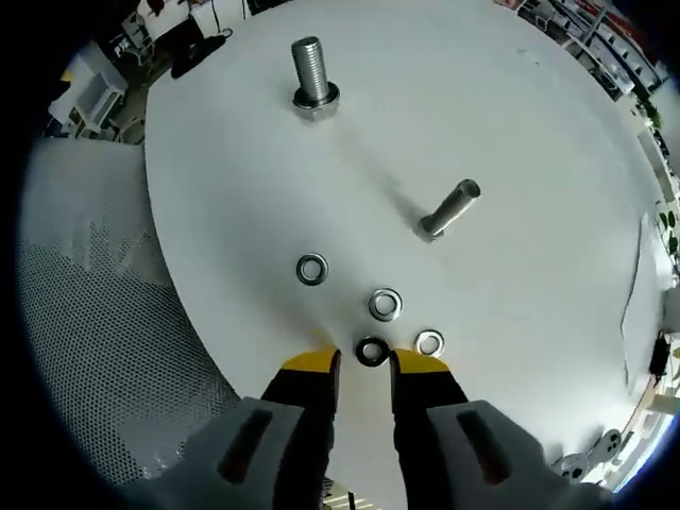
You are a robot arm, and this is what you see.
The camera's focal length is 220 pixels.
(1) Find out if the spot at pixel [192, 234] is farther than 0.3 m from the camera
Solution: No.
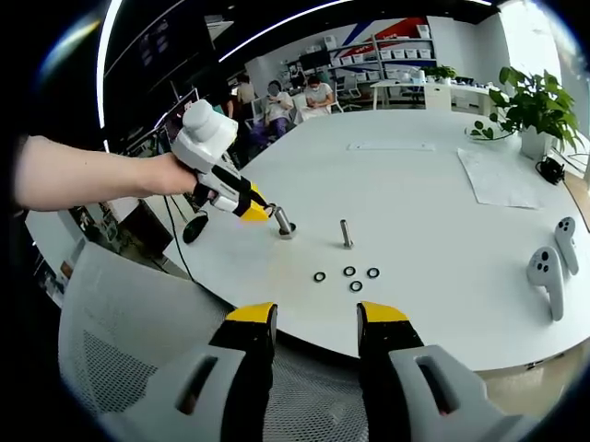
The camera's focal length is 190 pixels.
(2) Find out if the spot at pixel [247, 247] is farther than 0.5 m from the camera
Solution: No.
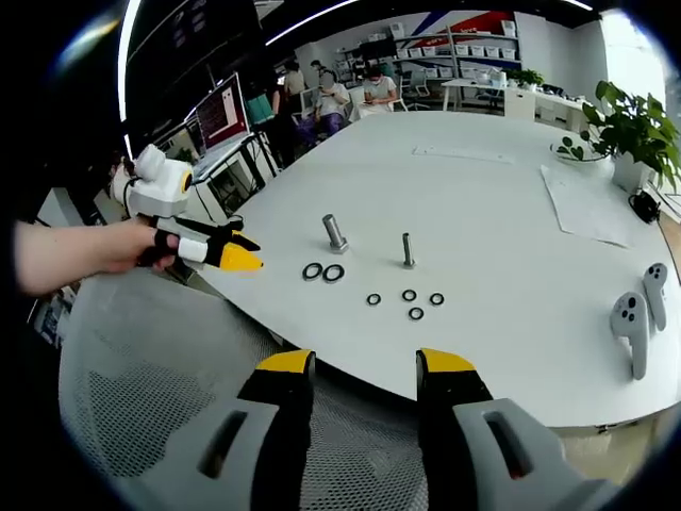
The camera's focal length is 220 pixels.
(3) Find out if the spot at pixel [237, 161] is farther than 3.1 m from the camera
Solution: No.
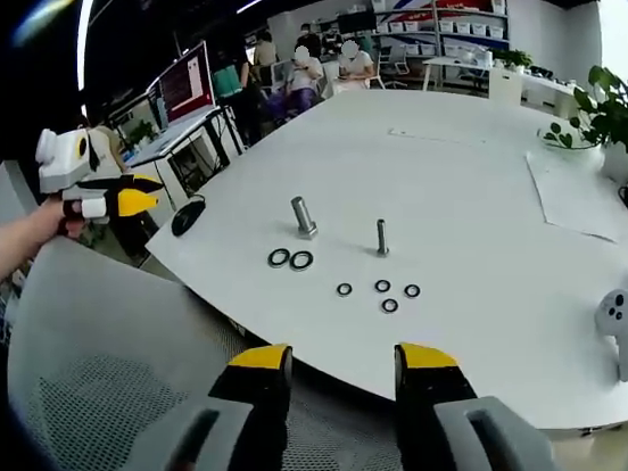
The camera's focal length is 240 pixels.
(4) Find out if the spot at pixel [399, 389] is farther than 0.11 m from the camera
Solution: No.
